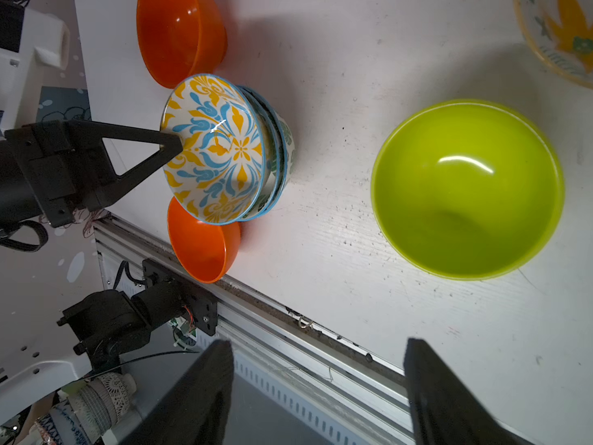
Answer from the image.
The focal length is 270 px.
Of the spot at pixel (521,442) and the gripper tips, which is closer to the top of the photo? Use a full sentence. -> The gripper tips are nearer the top of the photo than the spot at pixel (521,442).
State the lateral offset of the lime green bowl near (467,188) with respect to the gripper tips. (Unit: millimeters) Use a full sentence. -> Measured sideways from the fingers, the position of the lime green bowl near (467,188) is 116 mm to the right.
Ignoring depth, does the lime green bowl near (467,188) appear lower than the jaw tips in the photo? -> No.
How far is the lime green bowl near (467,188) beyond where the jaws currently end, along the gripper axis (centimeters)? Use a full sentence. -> Moving straight along its axis, the tool tip reaches the level of the lime green bowl near (467,188) after 13 cm.
